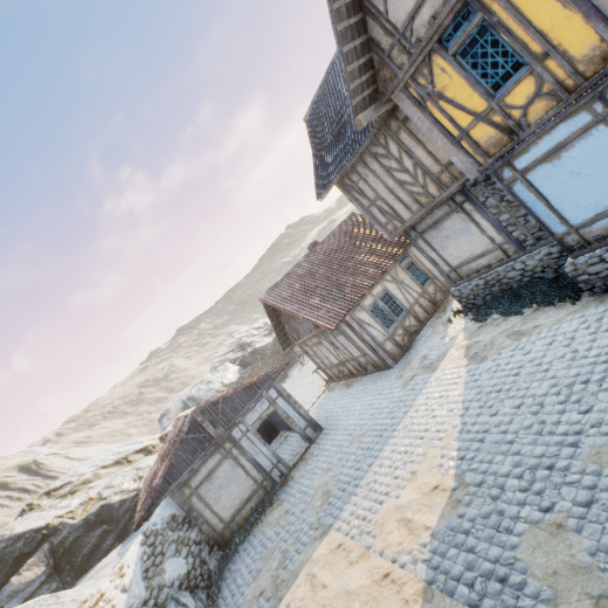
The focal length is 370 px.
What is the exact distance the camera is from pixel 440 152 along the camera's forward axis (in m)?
10.8

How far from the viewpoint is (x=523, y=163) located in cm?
873

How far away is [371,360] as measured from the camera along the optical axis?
1658cm

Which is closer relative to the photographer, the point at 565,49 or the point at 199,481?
the point at 565,49

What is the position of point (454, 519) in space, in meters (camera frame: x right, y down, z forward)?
(2.77, 4.02, 7.20)

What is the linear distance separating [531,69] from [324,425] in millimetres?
13880

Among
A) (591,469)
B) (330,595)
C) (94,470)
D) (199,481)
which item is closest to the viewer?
(591,469)

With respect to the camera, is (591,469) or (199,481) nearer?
(591,469)

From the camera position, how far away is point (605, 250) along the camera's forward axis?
28.6ft

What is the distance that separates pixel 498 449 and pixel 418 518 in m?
2.16

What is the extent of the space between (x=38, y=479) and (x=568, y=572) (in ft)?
186

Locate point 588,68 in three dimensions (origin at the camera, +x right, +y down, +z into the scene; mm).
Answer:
(5158, -4298, 7087)

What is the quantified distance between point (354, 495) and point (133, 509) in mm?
17497

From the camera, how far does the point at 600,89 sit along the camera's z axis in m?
7.08

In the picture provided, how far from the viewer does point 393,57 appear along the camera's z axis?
8.98m

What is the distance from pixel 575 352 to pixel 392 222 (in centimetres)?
706

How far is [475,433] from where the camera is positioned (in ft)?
28.6

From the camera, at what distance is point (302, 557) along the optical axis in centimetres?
987

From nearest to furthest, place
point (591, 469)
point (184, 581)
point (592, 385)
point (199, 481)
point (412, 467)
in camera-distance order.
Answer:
point (591, 469)
point (592, 385)
point (412, 467)
point (184, 581)
point (199, 481)

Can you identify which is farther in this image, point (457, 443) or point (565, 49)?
point (457, 443)

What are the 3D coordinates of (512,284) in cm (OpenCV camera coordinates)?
(676, -64, 1265)

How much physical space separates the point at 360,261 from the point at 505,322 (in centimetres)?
743

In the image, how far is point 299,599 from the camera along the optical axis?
862 cm
